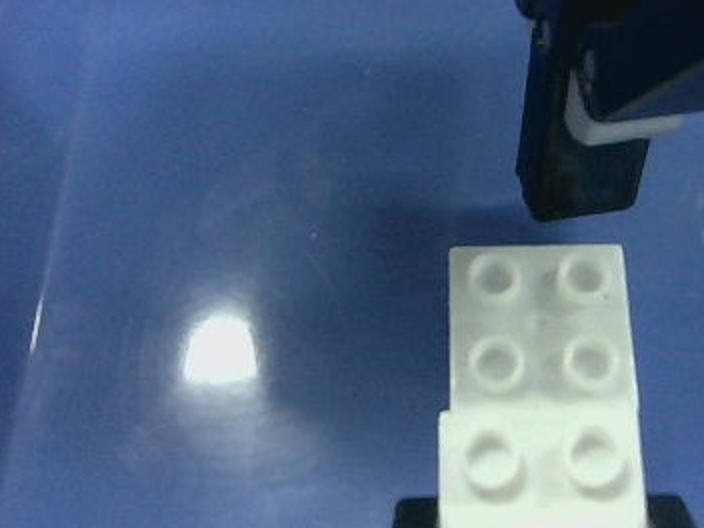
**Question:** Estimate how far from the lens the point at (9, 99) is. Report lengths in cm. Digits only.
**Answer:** 20.2

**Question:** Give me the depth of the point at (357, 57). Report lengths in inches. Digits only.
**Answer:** 8.6

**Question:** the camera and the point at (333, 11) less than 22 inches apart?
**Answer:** yes

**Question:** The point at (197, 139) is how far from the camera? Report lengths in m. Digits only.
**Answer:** 0.214

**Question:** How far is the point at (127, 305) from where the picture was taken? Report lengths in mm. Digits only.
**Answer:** 197

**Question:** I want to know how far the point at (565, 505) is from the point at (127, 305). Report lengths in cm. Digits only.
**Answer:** 10.0

